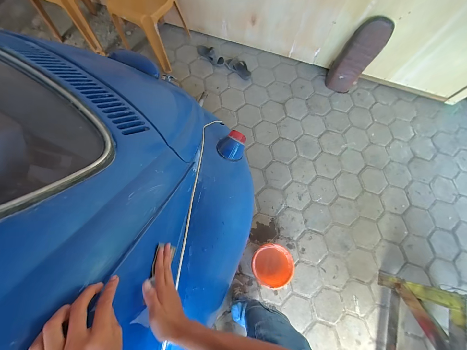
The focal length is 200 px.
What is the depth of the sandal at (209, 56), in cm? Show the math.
Opposite edges: (197, 45), (223, 64)
Real size ≈ 26.8 cm
Size in pixels = √((223 − 197)² + (64 − 45)²) = 32 px
Depth = focal length × real size ÷ size in pixels = 200 × 26.8 ÷ 32 = 167.5 cm
